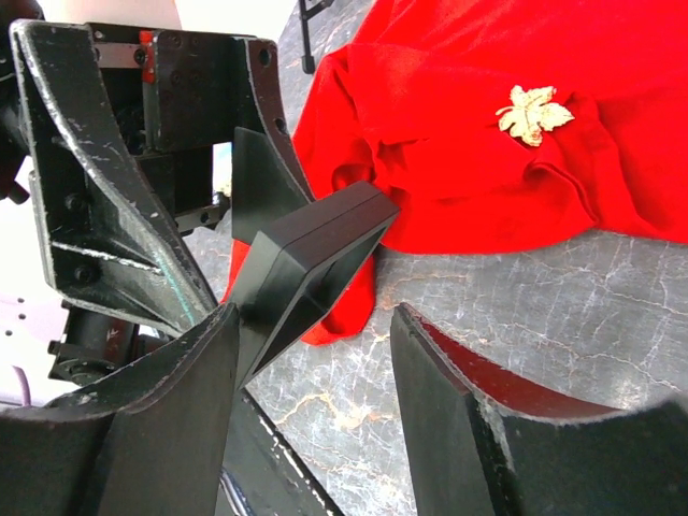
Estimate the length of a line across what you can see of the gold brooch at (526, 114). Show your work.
True span ≈ 3.2 cm
Edges: (507, 130), (552, 96)
Span in pixels = √((552 - 507)² + (130 - 96)²) = 56 px
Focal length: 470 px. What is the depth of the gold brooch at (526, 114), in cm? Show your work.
Depth = focal length · true span / span in pixels = 470 · 3.2 / 56 = 26.9 cm
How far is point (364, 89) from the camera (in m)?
0.36
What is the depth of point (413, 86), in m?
0.34
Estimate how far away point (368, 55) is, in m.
0.37
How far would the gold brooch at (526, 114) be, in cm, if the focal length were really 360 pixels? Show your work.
Depth = focal length · true span / span in pixels = 360 · 3.2 / 56 = 20.6 cm
